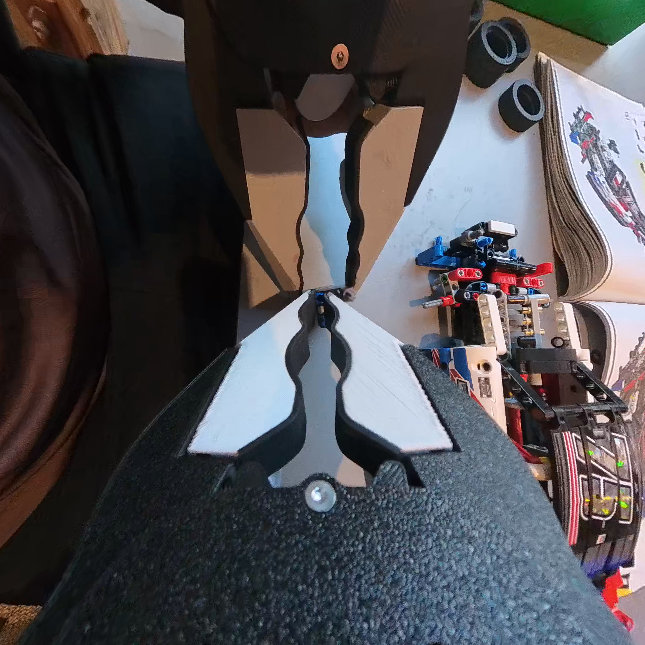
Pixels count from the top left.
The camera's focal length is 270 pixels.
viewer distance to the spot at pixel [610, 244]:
230 millimeters
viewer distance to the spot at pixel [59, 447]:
192 millimeters
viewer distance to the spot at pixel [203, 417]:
71 millimeters
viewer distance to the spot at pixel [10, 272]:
136 millimeters
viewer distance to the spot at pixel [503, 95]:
255 millimeters
